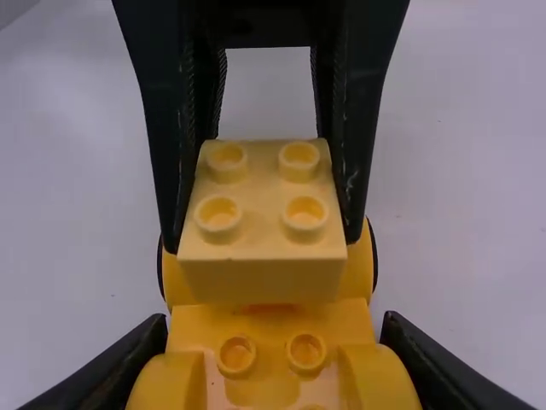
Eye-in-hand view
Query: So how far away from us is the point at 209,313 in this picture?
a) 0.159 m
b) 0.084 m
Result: b
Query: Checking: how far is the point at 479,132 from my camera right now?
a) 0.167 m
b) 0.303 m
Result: a
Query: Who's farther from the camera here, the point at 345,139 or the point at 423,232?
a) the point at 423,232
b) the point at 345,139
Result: a
